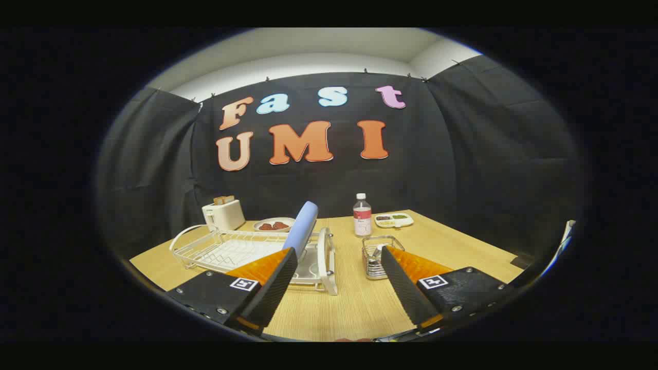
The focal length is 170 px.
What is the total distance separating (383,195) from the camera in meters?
0.845

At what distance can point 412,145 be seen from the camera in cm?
81.3

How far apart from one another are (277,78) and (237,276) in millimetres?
1141

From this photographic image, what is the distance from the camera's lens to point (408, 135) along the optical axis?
2.656 feet

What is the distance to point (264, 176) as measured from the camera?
2.747ft

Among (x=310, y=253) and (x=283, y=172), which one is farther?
(x=283, y=172)

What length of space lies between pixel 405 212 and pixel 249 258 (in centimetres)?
73.8

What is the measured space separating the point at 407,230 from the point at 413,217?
0.178 meters

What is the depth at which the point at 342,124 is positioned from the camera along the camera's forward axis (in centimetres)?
80.6

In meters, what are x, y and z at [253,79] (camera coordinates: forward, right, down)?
(0.785, -0.522, -0.863)

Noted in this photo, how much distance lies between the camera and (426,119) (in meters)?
0.788

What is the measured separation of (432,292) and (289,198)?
2.734ft

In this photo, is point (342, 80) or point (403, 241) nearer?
point (403, 241)

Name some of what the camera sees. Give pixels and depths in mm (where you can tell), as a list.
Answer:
- rack (231, 251): 446 mm
- plate (303, 226)

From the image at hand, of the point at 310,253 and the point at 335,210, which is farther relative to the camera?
the point at 335,210

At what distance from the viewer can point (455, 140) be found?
2.463 ft

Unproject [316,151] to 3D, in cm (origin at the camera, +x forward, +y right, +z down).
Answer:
(82.2, -7.5, -23.1)

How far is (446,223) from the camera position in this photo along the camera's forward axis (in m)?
0.849
